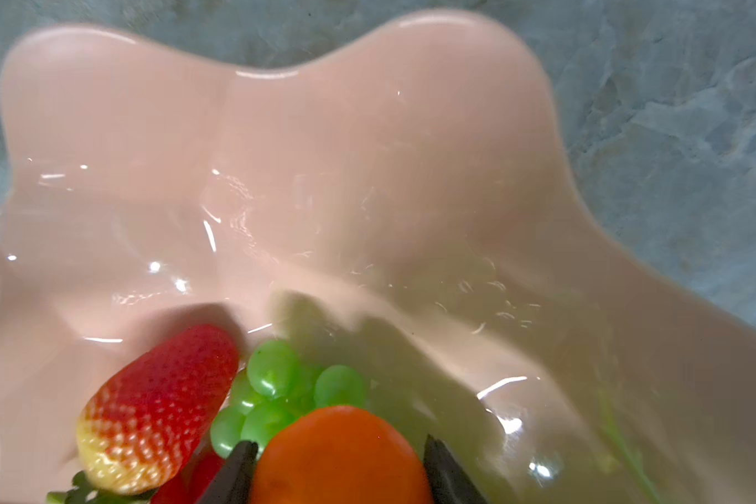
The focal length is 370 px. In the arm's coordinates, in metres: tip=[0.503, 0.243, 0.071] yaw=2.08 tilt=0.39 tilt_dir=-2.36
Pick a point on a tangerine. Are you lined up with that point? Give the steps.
Tangerine: pixel (339, 495)
Spot straight below the gripper: (334, 462)
Error right in the picture ≈ 0.004 m
Error up in the picture ≈ 0.011 m (measured in the arm's xy plane; from this camera angle, the point appears below the landing spot)
Picture right, in the arm's axes = (cos(yaw), sin(yaw)) = (cos(2.08), sin(2.08)) = (-0.487, 0.873)
Picture up, in the arm's axes = (-sin(yaw), cos(yaw)) = (-0.873, -0.487)
Move = error right × picture right + error up × picture up = 0.004 × (-0.487, 0.873) + 0.011 × (-0.873, -0.487) = (-0.012, -0.002) m
New position = tip + move = (0.503, 0.243) + (-0.012, -0.002) = (0.491, 0.241) m
Distance to move = √((-0.012)² + (-0.002)²) = 0.012 m
Lined up (within 0.02 m)? 0.012 < 0.02, so yes
